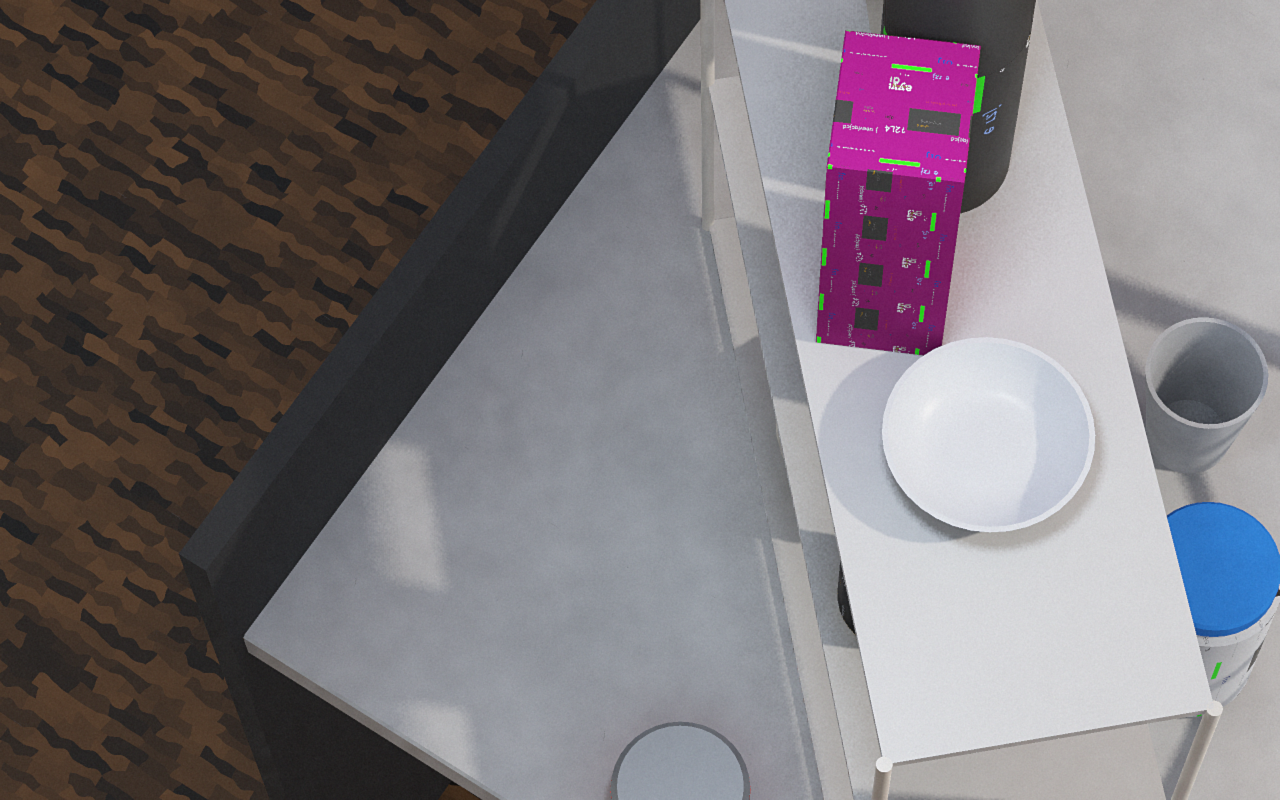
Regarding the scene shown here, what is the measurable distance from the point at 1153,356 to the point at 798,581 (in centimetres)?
26.3

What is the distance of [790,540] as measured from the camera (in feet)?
7.412

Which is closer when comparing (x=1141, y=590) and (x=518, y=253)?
(x=1141, y=590)

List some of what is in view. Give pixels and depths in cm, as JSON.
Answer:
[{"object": "cup", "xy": [1201, 391], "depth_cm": 228.5}]

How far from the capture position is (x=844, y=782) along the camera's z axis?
2.193m

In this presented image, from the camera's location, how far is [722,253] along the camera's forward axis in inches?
92.25

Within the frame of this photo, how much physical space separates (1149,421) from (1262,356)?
0.086 meters

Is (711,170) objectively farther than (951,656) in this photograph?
Yes

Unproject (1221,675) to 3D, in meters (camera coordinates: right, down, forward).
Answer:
(0.349, 0.166, 2.142)

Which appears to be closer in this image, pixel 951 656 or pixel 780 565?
pixel 951 656

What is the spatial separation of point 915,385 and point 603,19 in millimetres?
493

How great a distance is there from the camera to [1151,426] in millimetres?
2246

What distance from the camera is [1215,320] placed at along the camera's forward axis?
2216mm

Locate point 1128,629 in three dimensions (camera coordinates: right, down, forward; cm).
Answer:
(25.1, 11.8, 182.9)

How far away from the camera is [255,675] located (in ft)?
7.581

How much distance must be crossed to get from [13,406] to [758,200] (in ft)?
3.641

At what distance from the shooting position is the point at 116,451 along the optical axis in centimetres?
304.6

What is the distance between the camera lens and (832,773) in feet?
7.203
